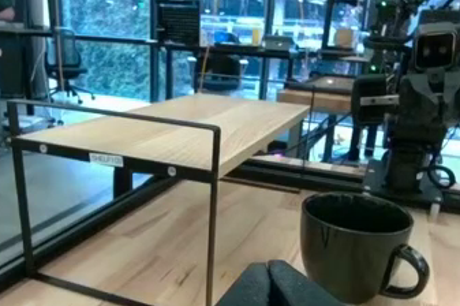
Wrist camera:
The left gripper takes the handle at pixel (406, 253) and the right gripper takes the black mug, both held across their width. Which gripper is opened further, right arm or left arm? Right arm.
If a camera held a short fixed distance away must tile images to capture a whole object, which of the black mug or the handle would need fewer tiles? The handle.
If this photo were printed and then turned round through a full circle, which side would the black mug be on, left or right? Right.
